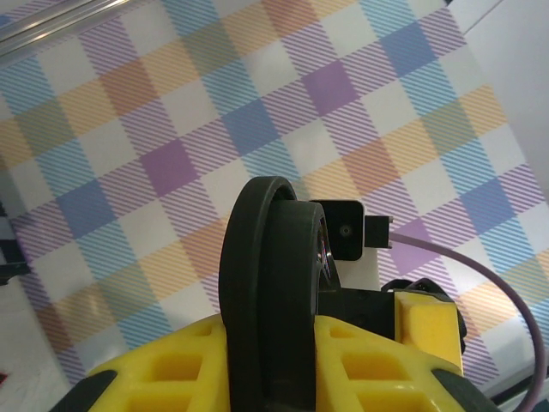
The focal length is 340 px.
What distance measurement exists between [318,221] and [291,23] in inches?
26.69

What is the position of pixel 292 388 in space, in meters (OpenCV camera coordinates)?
(0.006, 0.046, 0.084)

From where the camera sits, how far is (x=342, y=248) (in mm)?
231

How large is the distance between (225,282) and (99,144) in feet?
2.160

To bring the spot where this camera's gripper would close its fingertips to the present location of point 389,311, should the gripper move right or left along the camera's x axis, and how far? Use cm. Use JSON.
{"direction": "right", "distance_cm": 6.9}

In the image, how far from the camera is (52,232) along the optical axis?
2.073 feet

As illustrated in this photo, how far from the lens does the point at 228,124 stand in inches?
25.86

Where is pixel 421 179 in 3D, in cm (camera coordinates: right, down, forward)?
(30.2, -5.4, 66.6)

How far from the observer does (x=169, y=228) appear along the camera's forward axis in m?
0.645

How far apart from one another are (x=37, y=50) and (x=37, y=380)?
1.917ft

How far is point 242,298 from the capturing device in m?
0.081

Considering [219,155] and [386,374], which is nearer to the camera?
[386,374]

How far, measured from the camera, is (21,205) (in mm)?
631

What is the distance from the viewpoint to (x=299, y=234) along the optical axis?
0.090m

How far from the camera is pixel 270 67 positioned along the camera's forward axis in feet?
2.176

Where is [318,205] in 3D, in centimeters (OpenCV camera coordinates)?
(1.5, 0.0, 10.4)

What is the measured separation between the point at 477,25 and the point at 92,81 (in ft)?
7.156

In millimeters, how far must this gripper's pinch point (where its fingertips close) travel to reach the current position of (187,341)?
27

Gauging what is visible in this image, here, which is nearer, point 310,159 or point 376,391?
point 376,391

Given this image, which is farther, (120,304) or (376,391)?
(120,304)

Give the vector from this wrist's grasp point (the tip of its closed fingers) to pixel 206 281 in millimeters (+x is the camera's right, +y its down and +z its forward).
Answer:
(-122, 106, 552)

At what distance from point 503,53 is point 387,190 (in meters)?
1.816

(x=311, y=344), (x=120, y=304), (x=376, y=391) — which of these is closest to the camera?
(x=376, y=391)

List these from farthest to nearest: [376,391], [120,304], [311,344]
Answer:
[120,304], [311,344], [376,391]

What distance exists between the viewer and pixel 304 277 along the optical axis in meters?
0.084

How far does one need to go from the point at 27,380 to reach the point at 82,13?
2.064 ft

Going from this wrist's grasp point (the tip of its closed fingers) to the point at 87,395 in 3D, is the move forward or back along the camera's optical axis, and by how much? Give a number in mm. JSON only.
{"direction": "back", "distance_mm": 36}
